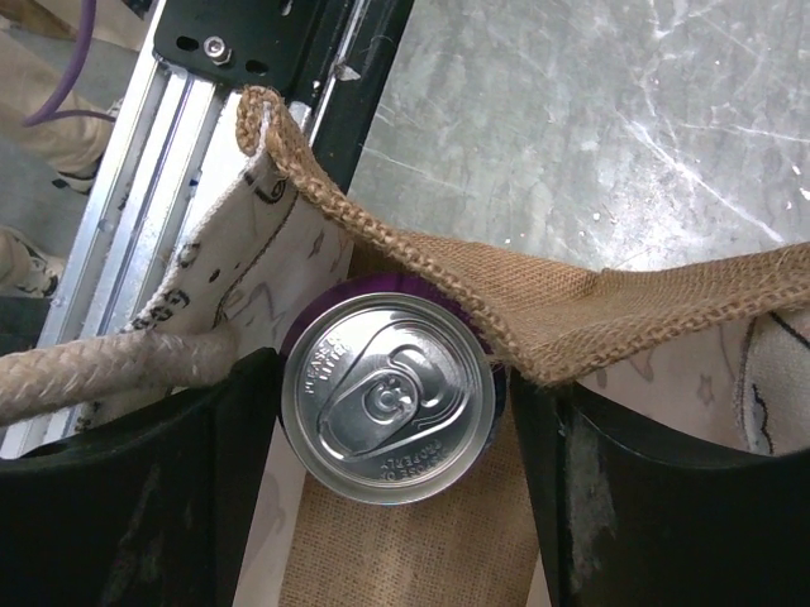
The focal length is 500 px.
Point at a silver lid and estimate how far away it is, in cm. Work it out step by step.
Pixel: (389, 398)
Opposite edges: (282, 398), (494, 398)
Size in pixels = 494 - 282 = 212 px
Physical size ~ 5.3 cm
Depth = focal length * physical size / size in pixels = 500 * 5.3 / 212 = 12.5 cm
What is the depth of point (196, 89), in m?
0.241
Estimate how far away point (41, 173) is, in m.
1.023
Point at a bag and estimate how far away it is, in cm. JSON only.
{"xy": [262, 253], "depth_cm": 10.7}
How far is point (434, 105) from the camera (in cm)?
24.0
